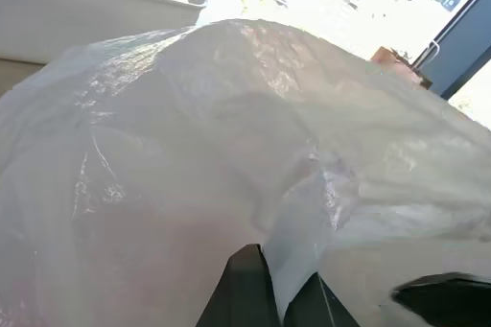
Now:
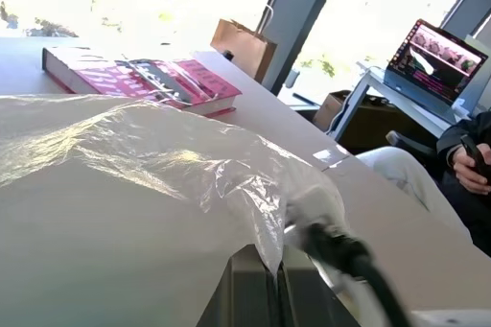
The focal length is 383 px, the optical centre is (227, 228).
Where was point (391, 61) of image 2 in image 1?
out of view
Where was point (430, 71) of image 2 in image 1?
out of view
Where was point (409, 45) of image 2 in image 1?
out of view
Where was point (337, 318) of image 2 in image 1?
on the gripper
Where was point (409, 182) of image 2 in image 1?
out of view
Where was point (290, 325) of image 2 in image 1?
on the gripper
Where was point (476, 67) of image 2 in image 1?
out of view
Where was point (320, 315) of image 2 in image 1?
on the gripper
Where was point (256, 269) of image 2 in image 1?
on the gripper
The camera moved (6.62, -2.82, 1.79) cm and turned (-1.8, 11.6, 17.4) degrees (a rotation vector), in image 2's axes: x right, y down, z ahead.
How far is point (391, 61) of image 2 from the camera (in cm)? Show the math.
Same point in image 1: out of view, so can't triangulate
Estimated depth ≈ 136.2 cm
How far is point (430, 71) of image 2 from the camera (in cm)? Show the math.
Same point in image 1: out of view, so can't triangulate
Estimated depth ≈ 133.1 cm
